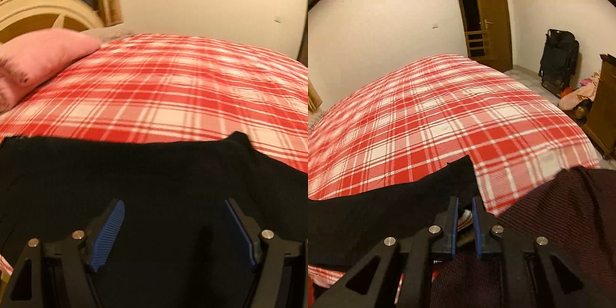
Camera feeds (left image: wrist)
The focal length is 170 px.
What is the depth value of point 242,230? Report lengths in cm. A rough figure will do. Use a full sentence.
Looking through the camera, point 242,230 is about 7 centimeters away.

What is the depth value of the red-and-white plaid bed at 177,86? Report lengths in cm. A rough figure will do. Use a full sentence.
Looking through the camera, the red-and-white plaid bed at 177,86 is about 34 centimeters away.

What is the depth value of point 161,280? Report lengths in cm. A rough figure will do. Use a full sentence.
Looking through the camera, point 161,280 is about 10 centimeters away.

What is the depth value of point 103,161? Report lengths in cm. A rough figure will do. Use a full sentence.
Looking through the camera, point 103,161 is about 16 centimeters away.

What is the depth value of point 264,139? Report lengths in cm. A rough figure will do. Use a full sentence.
Looking through the camera, point 264,139 is about 22 centimeters away.

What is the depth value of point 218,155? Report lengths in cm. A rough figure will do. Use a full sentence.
Looking through the camera, point 218,155 is about 16 centimeters away.

